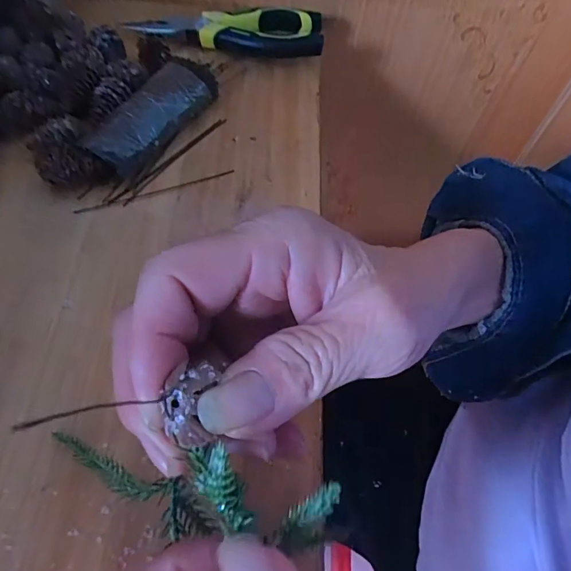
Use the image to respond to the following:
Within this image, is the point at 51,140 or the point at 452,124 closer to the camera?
the point at 51,140

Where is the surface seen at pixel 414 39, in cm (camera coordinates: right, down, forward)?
(11.9, -22.6, 40.4)

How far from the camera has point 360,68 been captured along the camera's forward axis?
425 millimetres

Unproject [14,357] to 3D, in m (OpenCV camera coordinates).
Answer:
(-0.136, 0.036, 0.221)

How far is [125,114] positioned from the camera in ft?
0.914

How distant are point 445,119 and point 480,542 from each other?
15.70 inches

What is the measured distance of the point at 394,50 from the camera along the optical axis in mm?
414

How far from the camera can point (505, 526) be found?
246mm

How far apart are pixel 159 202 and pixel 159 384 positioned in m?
0.178

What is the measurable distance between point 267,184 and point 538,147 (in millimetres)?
364

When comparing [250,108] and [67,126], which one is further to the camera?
[250,108]

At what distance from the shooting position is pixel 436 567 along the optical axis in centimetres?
27.4

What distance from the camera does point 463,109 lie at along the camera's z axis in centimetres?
46.0

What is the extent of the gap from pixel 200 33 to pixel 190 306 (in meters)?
0.305

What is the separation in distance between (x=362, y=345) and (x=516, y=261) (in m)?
0.122

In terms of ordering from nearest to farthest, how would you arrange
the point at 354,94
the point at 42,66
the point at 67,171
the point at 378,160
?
1. the point at 67,171
2. the point at 42,66
3. the point at 354,94
4. the point at 378,160

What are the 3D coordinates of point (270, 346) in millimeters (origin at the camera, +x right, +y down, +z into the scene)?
(-4, 18, 128)

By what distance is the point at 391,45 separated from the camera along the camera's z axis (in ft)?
1.344

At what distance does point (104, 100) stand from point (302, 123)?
135mm

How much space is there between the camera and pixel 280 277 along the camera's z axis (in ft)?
0.444

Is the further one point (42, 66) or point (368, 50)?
point (368, 50)

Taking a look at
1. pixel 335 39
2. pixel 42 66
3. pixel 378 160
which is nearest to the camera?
pixel 42 66

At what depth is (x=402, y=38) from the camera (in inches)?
15.91
